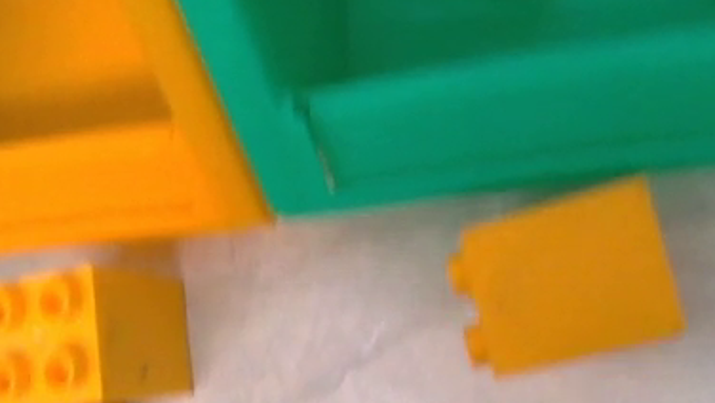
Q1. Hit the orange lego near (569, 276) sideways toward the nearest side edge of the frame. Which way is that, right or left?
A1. right

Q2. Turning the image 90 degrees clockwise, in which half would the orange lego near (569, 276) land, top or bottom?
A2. bottom

